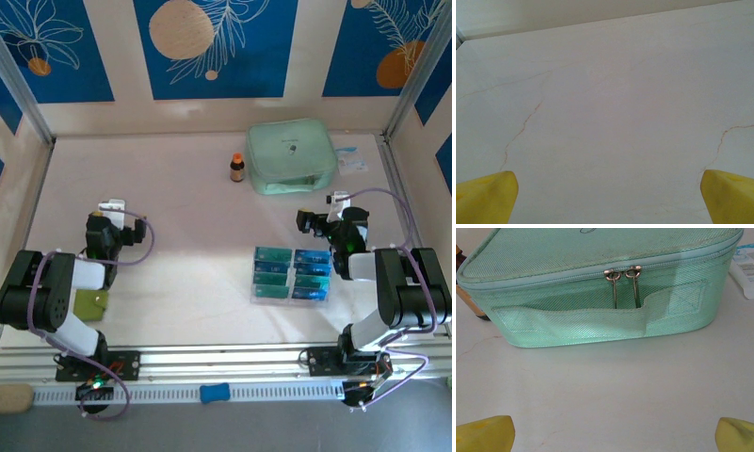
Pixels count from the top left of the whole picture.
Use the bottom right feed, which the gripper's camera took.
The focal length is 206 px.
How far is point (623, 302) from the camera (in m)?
0.166
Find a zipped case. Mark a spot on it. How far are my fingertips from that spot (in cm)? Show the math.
Where the fingertips would meet: at (615, 426), depth: about 9.4 cm
Zipped case: at (603, 296), depth: about 16.3 cm
Forward = object depth - fingertip depth = 16.3 - 9.4 = 6.9 cm
Right of the fingertips: about -0.8 cm
Down from the fingertips: about -7.9 cm
Distance = sqrt(forward^2 + right^2 + down^2) = sqrt(6.9^2 + (-0.8)^2 + (-7.9)^2) = 10.5 cm
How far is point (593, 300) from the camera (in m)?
0.166
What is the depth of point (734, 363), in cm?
17.9
